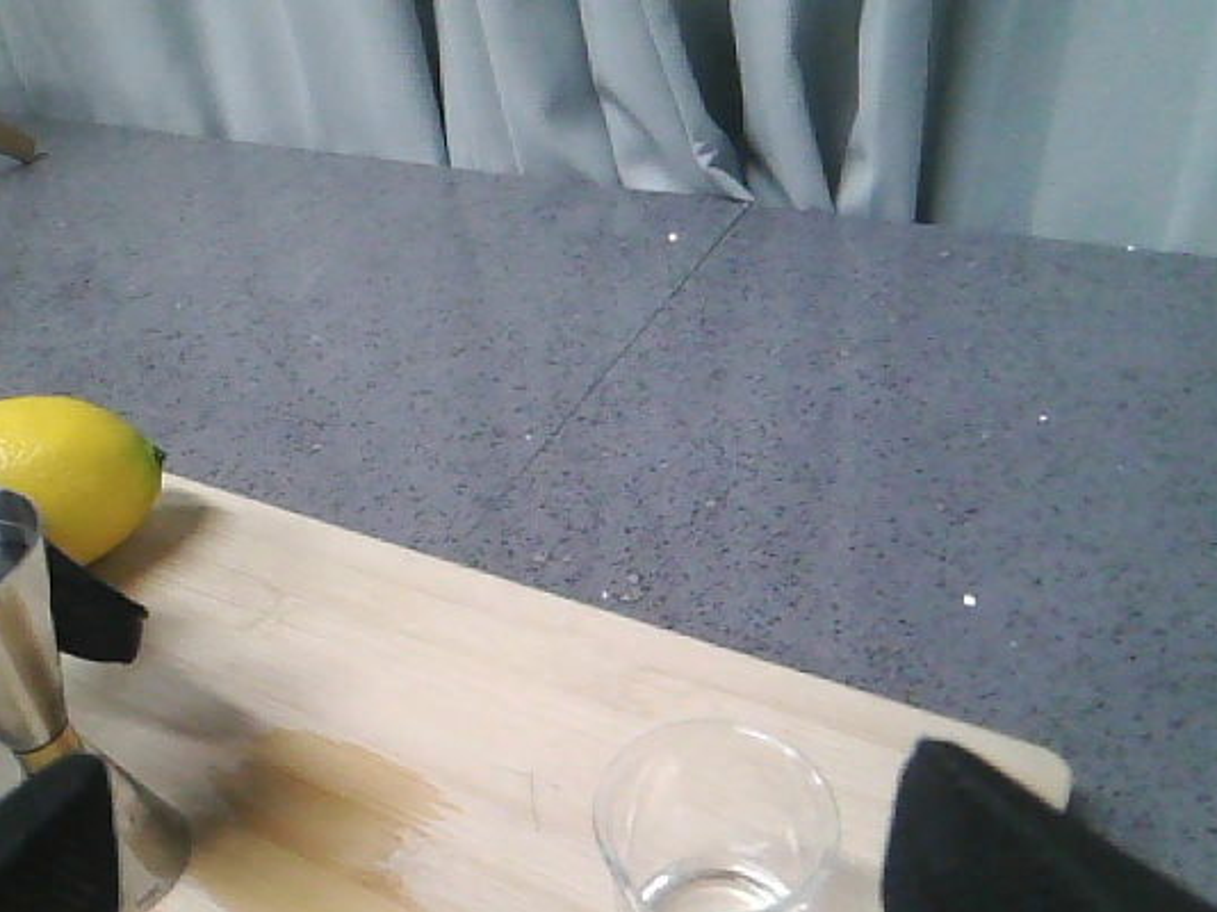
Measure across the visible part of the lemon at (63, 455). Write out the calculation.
Actual span ~ 6.0 cm
Edge pixels: (6, 399), (136, 525)
Span in pixels = sqrt((136 - 6)**2 + (525 - 399)**2) = 181 px
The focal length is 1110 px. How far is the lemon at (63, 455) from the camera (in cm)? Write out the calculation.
Depth = focal length * actual span / span in pixels = 1110 * 6.0 / 181 = 36.8 cm
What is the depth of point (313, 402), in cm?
51.6
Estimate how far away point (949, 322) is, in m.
0.499
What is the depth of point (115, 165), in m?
0.777
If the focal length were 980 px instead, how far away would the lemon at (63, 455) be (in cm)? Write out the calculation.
Depth = focal length * actual span / span in pixels = 980 * 6.0 / 181 = 32.5 cm
